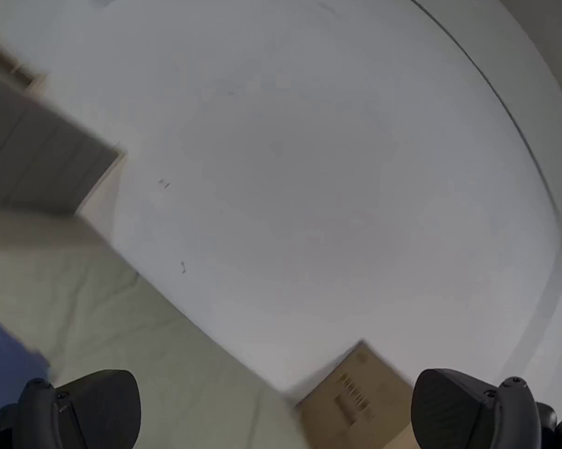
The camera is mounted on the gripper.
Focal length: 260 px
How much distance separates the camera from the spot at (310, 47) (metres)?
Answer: 1.27
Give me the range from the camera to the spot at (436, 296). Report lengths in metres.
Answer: 1.36
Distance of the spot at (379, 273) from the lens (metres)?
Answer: 1.30
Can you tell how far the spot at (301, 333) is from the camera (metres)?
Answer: 1.22
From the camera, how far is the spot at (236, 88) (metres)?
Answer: 1.19
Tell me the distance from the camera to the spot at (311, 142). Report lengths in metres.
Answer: 1.25
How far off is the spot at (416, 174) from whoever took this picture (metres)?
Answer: 1.36
